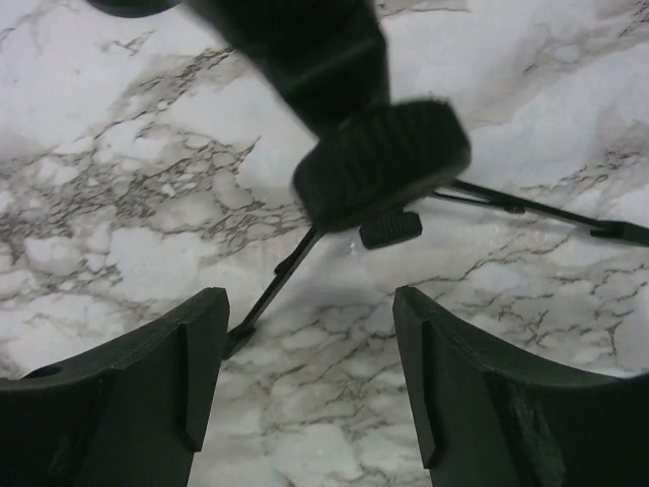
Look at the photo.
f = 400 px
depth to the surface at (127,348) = 8.8 centimetres
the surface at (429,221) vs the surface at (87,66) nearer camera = the surface at (429,221)
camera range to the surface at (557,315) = 17.8 centimetres
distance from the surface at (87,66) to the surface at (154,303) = 14.4 centimetres
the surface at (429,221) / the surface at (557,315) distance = 7.1 centimetres
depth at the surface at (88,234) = 22.7 centimetres
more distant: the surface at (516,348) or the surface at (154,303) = the surface at (154,303)
